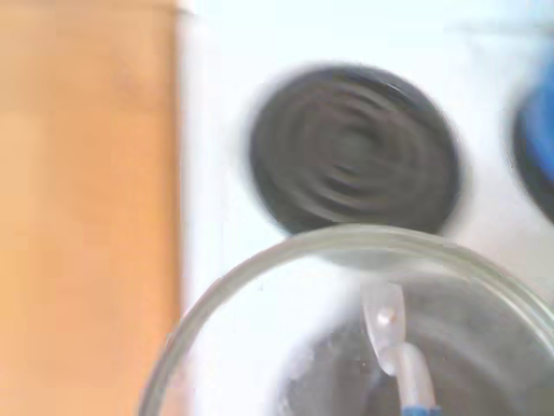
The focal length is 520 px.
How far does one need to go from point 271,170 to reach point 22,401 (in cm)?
21.3

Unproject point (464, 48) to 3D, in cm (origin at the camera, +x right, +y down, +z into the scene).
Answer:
(15.3, -13.8, 44.4)

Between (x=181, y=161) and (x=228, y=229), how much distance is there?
0.214ft

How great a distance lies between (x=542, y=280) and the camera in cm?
36.8

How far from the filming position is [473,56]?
1.451 feet

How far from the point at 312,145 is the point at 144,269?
147 mm

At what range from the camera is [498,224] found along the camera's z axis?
1.255 ft

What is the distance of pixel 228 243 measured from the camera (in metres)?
0.361

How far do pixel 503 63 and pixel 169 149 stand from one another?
287 millimetres

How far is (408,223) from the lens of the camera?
36.2 cm

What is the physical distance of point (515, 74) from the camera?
1.439 ft

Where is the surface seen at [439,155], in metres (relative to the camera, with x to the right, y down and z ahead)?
(0.115, -0.041, 0.385)

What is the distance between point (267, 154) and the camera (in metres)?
0.375

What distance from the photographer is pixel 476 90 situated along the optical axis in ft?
1.401

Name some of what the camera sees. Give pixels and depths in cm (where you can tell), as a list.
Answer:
- clear glass lid [260,347]
- small burner [355,147]: 38.1 cm
